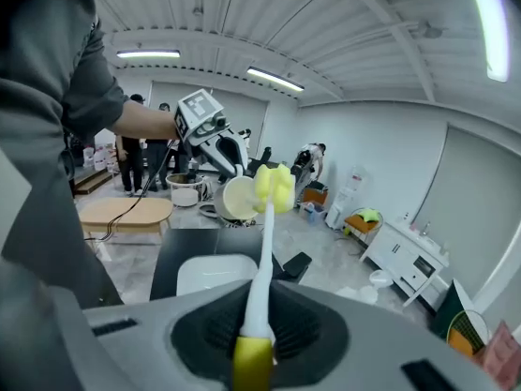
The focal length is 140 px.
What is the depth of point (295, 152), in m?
4.305
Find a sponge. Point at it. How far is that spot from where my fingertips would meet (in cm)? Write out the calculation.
Where the fingertips would meet: pixel (257, 278), depth ≈ 10.7 cm
Sponge: pixel (276, 182), depth ≈ 16.3 cm
Forward = object depth - fingertip depth = 16.3 - 10.7 = 5.6 cm
Right of the fingertips ≈ 2.0 cm
Down from the fingertips ≈ -8.8 cm
Total distance = √(forward² + right² + down²) = √(5.6² + 2.0² + (-8.8)²) = 10.6 cm
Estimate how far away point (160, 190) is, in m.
2.523
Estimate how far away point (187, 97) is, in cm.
20.2
